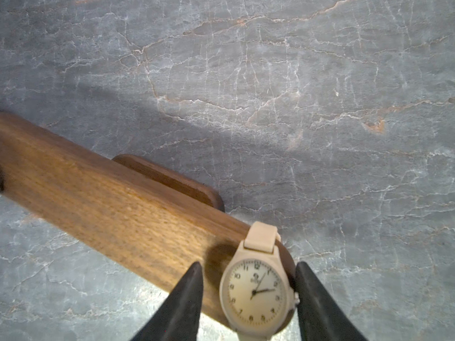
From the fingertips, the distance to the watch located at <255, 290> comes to 0.018 m.
